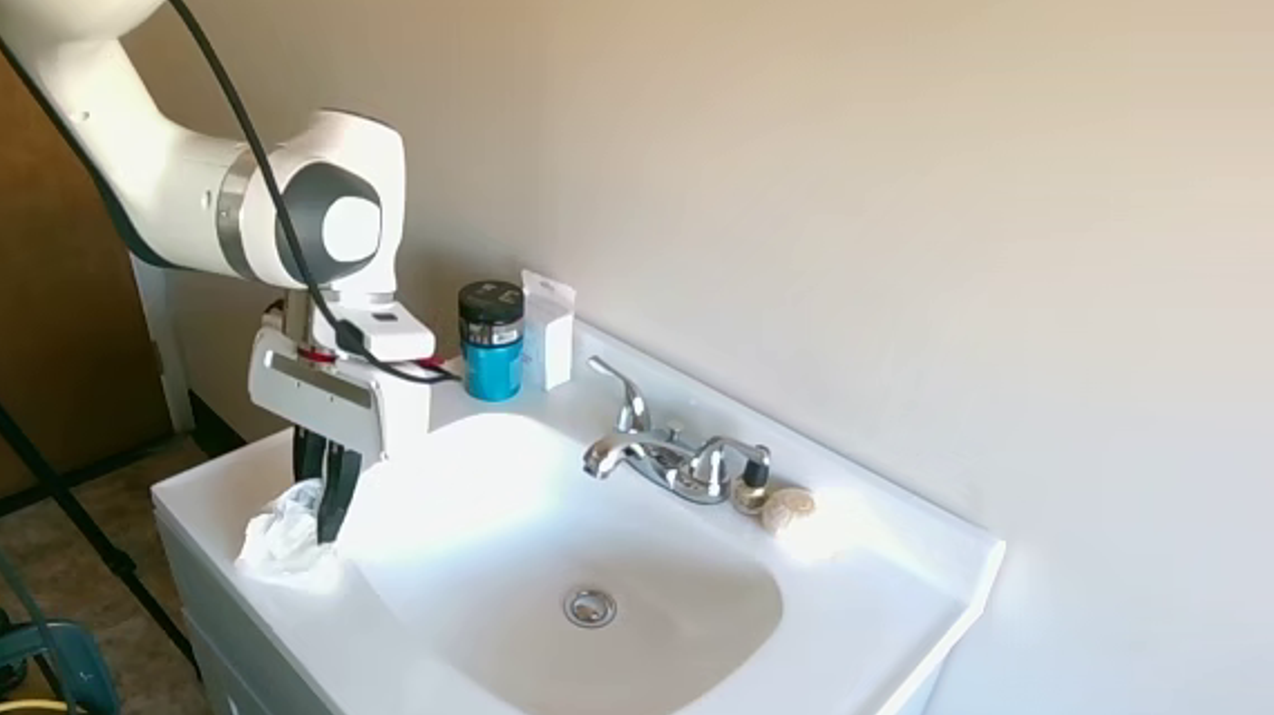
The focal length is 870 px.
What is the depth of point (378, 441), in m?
0.667
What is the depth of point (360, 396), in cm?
68.2
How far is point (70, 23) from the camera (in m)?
0.416
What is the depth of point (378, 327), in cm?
66.2
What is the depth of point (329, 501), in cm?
73.0
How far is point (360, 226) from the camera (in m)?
0.614
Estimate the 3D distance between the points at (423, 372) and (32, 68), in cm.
31.5
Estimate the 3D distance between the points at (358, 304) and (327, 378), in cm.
7.3
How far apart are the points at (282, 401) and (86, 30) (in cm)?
36.9
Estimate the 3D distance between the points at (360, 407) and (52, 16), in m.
0.334
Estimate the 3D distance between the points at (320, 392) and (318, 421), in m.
0.025
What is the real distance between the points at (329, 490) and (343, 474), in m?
0.020
